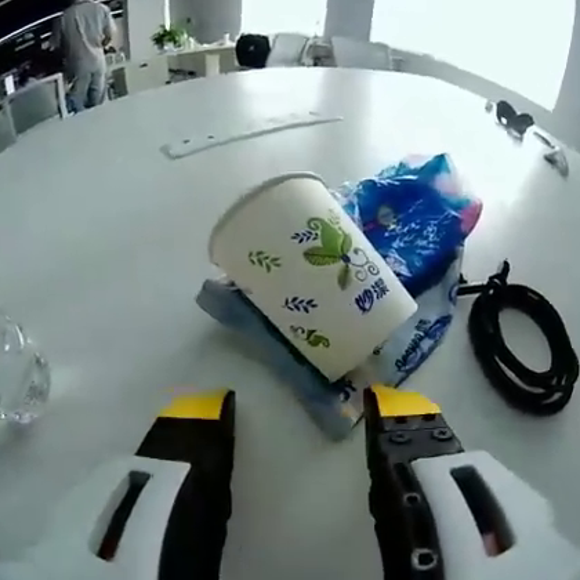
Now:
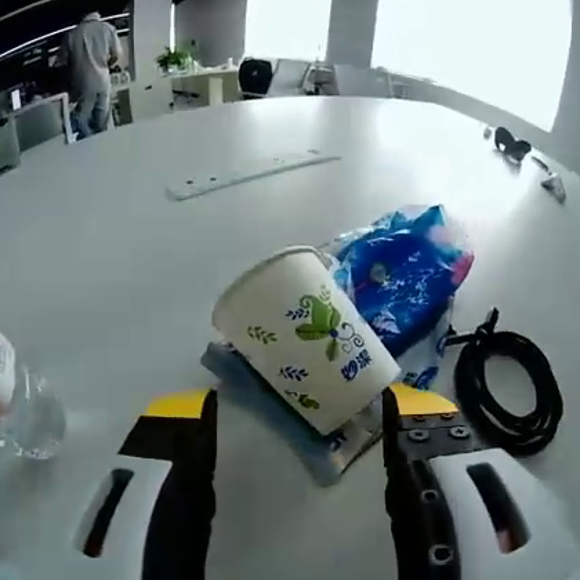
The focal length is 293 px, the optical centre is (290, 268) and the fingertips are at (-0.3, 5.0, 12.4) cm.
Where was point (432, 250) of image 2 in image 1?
[438, 199]
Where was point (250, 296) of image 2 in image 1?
[250, 219]
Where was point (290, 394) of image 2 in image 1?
[296, 331]
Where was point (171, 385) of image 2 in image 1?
[165, 337]
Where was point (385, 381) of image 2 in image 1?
[400, 320]
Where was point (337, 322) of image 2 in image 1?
[349, 247]
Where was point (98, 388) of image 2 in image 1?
[88, 343]
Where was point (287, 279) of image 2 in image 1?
[291, 202]
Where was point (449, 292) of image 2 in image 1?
[458, 240]
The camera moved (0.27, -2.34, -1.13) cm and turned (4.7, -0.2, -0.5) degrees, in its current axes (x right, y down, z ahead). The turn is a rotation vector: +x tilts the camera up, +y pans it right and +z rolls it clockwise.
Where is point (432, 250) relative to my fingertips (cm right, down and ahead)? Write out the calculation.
Same point in image 1: (438, 199)
Lens distortion: too large to triangulate
Depth by eye ≈ 22.4 cm
Right of the camera ≈ 11.9 cm
Down from the camera ≈ -1.5 cm
Offset = (right, down, depth) − fingertips = (11.9, -1.5, 22.4) − (-0.3, 5.0, 12.4) = (12.2, -6.5, 10.0) cm
Would the fingertips close on that exact spot? no
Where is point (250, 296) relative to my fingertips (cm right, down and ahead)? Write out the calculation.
Same point in image 1: (250, 219)
Lens distortion: small
Without the rotation = (250, 219) rotated by (-4.7, 0.2, 0.5) degrees = (252, 243)
Disparity in y = 243 − 296 = -53 px
Pixels from centre = 243 − 268 = -25 px
Depth = (focal length × move down − pixels from centre × move ahead) ÷ disparity = (293 × (-2.34) − (-25) × (-1.13)) ÷ (-53) = (-685.62 − 28.25) ÷ (-53) = -713.87 ÷ (-53) = 13.5 cm
Right of the camera = (x − centre x) × depth ÷ focal length = (250 − 290) × 13.5 ÷ 293 = -1.8 cm
Down from the camera = (y − centre y) × depth ÷ focal length = (296 − 268) × 13.5 ÷ 293 = 1.3 cm
Offset = (right, down, depth) − fingertips = (-1.8, 1.3, 13.5) − (-0.3, 5.0, 12.4) = (-1.5, -3.7, 1.1) cm
Would the fingertips close on that exact spot? no
